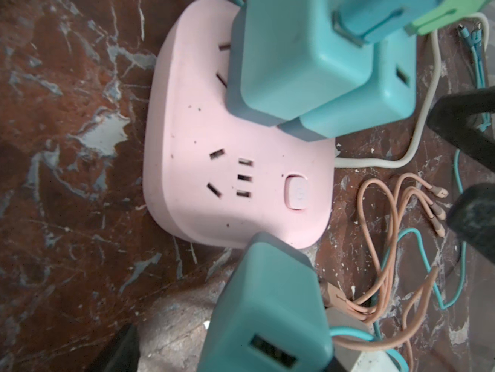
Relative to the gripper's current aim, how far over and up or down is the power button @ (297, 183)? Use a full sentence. For the TCP to aim directly at the power button @ (297, 183), the required in-plane correction is 1.6 inches to the right and 1.5 inches up.
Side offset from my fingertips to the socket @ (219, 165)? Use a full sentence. With respect to the gripper tips, the lateral displacement of the socket @ (219, 165) is 0.1 inches to the right.
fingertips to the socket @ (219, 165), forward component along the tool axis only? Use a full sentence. Measured along the approach axis, the fingertips are short of the socket @ (219, 165) by 1.3 inches.
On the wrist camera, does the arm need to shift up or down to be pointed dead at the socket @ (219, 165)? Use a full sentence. In my own camera frame, to point at the socket @ (219, 165) I have to go up.
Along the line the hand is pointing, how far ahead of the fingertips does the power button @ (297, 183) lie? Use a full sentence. Moving straight along its axis, the tool tip reaches the level of the power button @ (297, 183) after 1.9 inches.
